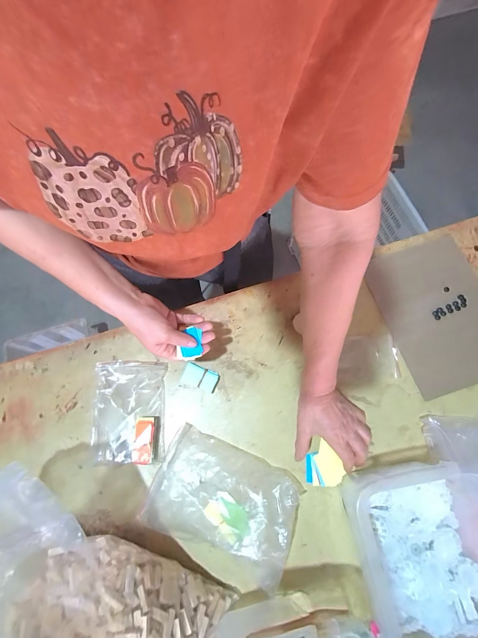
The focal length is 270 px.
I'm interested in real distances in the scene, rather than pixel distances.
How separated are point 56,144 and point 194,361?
376mm

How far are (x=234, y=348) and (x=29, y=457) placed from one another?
39.9 centimetres

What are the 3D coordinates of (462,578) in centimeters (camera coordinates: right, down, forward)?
(31.3, 36.4, 38.4)

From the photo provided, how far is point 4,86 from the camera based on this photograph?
16.6 centimetres

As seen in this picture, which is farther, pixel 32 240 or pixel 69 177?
pixel 32 240

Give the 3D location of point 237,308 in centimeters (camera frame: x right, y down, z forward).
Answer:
(-0.2, -2.0, 53.8)

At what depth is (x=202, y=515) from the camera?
0.437 m

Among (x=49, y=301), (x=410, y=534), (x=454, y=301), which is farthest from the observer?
(x=49, y=301)

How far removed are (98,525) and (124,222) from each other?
46.7 cm

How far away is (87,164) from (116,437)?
0.413 metres

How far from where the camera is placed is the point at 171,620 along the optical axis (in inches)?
13.23

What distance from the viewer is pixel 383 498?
41.5cm

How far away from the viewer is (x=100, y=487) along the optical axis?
455 millimetres

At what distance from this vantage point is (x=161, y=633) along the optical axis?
32.4cm

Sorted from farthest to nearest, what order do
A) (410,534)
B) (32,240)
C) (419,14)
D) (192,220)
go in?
(410,534), (32,240), (192,220), (419,14)

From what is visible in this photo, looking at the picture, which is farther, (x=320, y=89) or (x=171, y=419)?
(x=171, y=419)

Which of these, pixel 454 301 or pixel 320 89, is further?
pixel 454 301

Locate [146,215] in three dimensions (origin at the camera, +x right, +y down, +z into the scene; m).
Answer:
(-0.093, -0.103, 0.274)

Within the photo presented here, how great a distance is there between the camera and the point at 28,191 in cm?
24.2

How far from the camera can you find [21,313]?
134.2 centimetres

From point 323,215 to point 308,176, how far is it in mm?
50

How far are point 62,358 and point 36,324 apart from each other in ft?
3.473

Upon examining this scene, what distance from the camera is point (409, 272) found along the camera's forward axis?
55.5 centimetres
